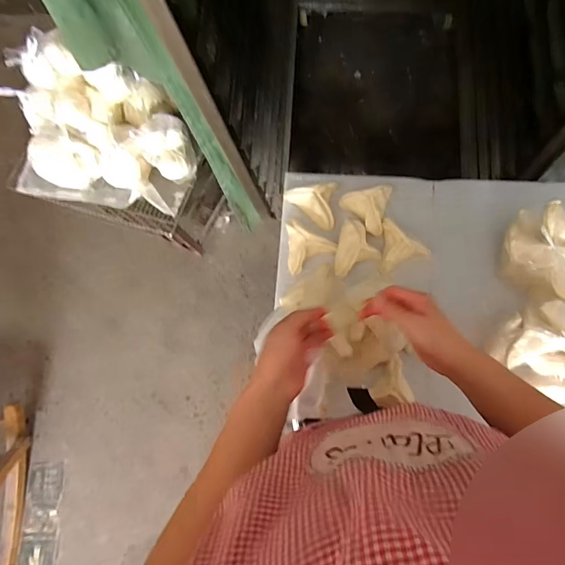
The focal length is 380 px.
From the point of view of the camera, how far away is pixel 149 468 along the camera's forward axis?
1397mm

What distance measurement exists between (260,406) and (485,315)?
1.829 ft

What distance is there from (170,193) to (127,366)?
669 mm

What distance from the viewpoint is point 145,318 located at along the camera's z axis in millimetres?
1501

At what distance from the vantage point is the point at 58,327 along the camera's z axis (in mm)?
1549

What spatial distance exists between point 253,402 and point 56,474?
1.39 m

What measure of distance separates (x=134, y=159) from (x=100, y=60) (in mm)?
303

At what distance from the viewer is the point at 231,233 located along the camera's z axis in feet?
5.00

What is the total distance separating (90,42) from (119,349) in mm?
1025

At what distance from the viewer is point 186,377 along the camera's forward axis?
142.1 centimetres

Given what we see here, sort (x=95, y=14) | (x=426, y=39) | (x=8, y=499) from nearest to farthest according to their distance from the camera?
(x=95, y=14) → (x=8, y=499) → (x=426, y=39)

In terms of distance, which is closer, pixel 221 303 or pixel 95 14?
pixel 95 14

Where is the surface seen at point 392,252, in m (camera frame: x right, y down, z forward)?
(0.220, -0.056, 0.724)

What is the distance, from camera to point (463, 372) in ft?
1.20

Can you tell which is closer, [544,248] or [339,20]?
[544,248]

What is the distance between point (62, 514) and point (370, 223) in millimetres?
1428

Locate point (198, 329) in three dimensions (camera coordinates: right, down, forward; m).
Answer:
(-0.284, 0.175, 1.443)

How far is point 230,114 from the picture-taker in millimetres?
901

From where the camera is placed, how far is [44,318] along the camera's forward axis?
161.7 cm

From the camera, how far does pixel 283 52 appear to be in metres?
1.35

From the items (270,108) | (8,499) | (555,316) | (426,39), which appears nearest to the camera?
(555,316)

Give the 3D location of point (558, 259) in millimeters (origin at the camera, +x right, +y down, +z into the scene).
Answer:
(489, -41, 608)

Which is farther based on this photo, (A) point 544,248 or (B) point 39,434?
(B) point 39,434
